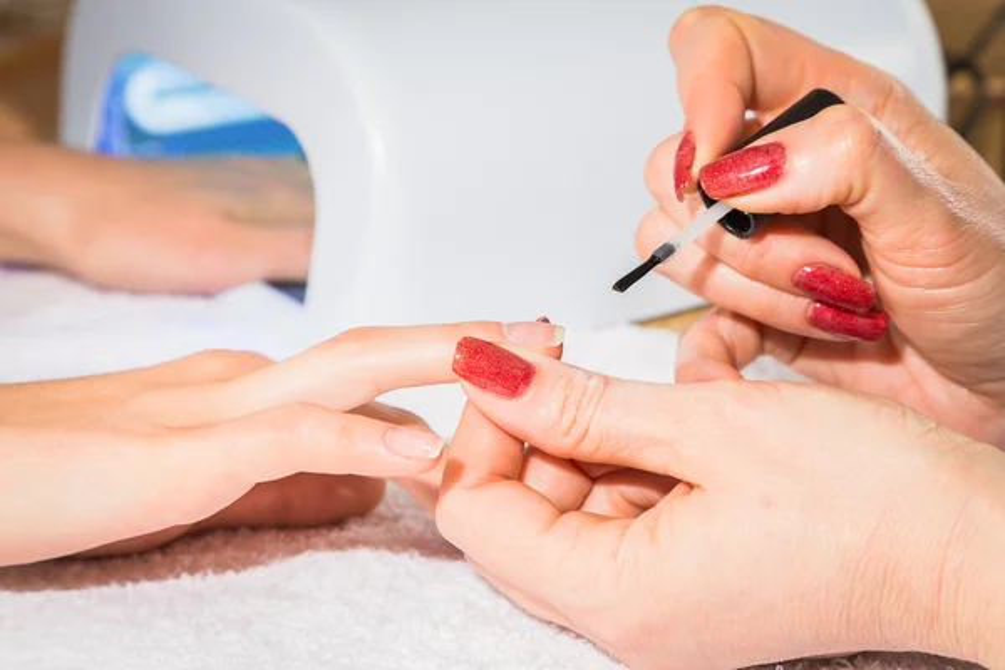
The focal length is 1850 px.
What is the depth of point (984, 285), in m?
0.398
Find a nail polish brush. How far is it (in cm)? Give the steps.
Pixel: (726, 210)
Endpoints: (623, 292), (829, 92)
Span in pixels = sqrt((829 - 623)^2 + (292 - 92)^2) = 287 px
Real span ≈ 6.2 cm
Distance = focal length * real span / span in pixels = 1850 * 6.2 / 287 = 40.0 cm
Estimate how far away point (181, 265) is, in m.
0.527
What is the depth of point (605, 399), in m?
0.351
